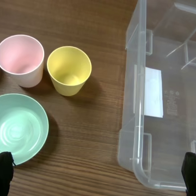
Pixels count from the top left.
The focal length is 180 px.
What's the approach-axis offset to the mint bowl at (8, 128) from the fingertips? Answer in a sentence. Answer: For the fingertips to be even with the mint bowl at (8, 128), the arm must advance 19.6 centimetres.
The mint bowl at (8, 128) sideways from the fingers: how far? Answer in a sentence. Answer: To be in line with the mint bowl at (8, 128), the fingertips should slide 16.5 centimetres to the left.
